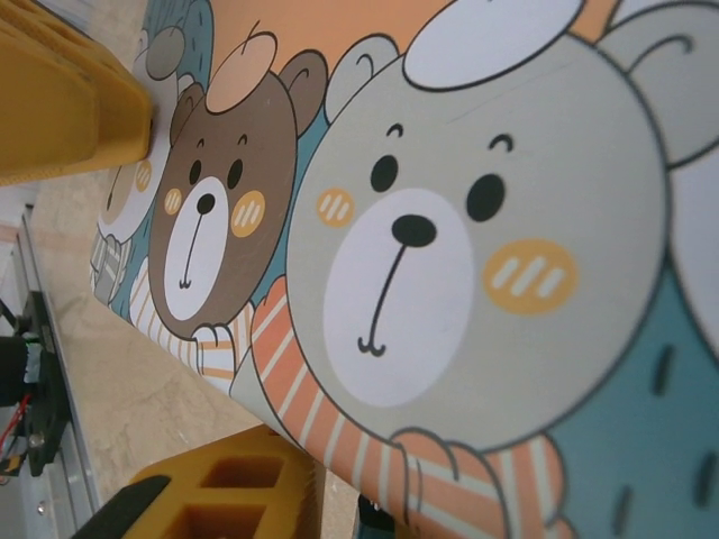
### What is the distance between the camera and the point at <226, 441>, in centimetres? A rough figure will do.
8

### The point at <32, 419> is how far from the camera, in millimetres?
380

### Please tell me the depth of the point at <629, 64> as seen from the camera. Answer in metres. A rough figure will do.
0.04

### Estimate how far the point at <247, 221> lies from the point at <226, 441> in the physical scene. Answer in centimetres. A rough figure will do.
4

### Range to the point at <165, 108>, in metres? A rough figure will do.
0.10

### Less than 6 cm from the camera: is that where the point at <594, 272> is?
Yes.

